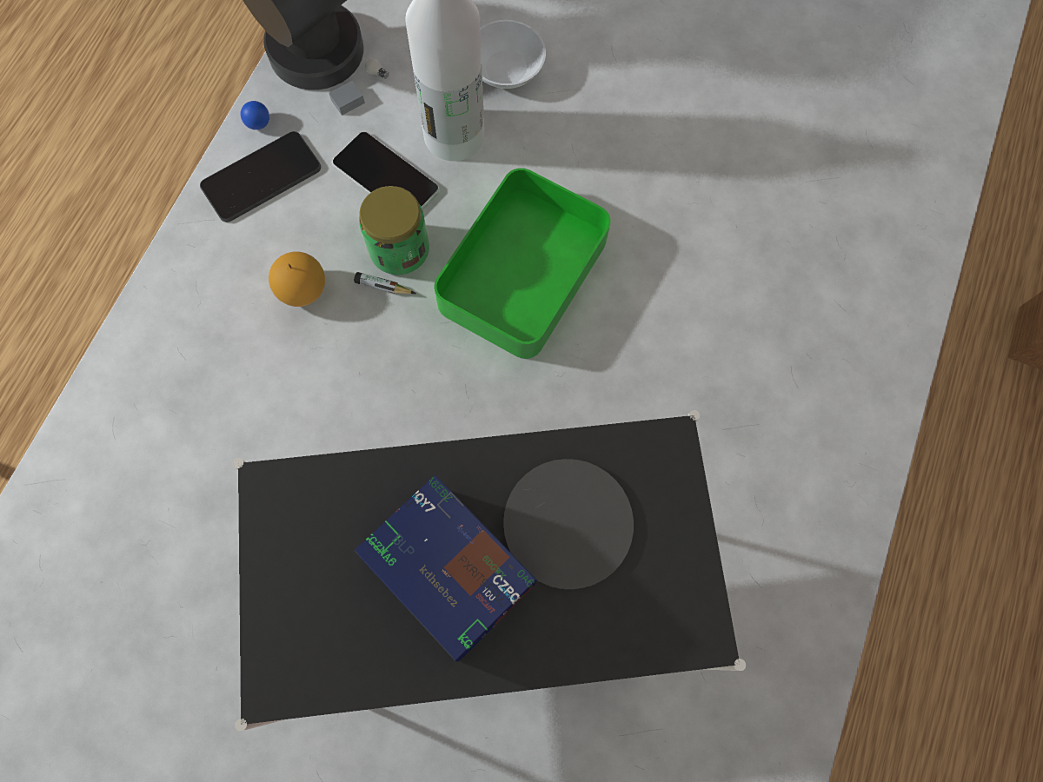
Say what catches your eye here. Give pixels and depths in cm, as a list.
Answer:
- coaster (568,524): 61.3 cm
- ball (255,115): 118.6 cm

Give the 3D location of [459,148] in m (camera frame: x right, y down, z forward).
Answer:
(-0.087, -0.340, 1.180)

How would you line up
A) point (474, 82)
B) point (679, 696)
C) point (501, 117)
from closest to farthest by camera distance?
1. point (679, 696)
2. point (474, 82)
3. point (501, 117)

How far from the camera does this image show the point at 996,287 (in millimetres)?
2101

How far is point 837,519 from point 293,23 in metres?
0.95

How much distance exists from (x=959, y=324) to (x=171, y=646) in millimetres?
1893

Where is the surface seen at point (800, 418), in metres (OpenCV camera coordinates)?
(0.364, 0.036, 1.099)

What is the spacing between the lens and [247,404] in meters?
1.09

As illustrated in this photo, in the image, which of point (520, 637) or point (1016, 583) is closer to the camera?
point (520, 637)

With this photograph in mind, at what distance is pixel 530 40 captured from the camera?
124.8cm

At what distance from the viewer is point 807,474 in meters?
1.08

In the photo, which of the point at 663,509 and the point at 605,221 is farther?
the point at 605,221

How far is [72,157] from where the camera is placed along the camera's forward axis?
7.128ft

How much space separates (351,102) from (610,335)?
1.669 feet

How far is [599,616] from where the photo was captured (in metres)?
0.60

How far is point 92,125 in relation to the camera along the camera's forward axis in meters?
2.20

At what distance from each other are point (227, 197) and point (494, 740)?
2.624ft

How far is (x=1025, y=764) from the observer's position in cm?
176.4
